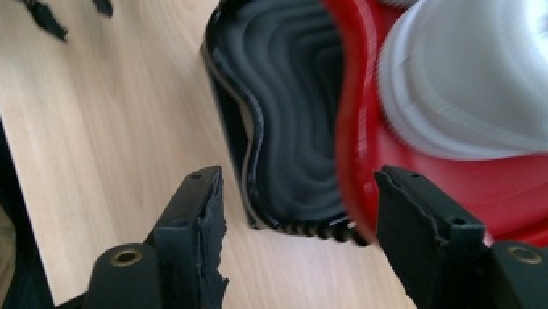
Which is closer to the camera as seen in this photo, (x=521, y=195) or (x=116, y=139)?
(x=521, y=195)

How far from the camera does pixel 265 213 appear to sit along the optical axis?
15.28 inches

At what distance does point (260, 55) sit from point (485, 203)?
0.951 feet

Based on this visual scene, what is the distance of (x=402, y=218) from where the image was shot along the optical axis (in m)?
0.086

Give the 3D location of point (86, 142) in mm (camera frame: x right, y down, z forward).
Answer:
(-232, -15, 430)

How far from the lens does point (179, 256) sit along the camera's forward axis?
0.071m

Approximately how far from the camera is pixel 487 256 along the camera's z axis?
0.067 metres

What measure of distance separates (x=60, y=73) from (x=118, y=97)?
0.072 meters

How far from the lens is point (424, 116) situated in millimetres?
175

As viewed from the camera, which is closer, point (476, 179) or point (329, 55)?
point (476, 179)

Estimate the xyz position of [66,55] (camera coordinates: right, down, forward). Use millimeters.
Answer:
(-259, -124, 438)

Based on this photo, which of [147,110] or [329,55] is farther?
[147,110]

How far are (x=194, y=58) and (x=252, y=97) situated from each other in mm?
146

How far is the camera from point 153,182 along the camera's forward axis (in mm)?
449

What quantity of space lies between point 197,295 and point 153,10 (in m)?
0.491

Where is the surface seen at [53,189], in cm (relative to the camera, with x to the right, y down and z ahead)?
(-26.2, 4.1, 41.1)

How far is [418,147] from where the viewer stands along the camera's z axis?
7.67 inches

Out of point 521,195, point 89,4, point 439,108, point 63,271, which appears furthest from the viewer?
point 89,4

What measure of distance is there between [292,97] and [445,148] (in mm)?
246

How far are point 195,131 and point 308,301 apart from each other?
0.288 m

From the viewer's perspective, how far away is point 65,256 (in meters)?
0.405

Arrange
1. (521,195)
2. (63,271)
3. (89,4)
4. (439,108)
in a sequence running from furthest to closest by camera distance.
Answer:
1. (89,4)
2. (63,271)
3. (521,195)
4. (439,108)

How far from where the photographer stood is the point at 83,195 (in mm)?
421
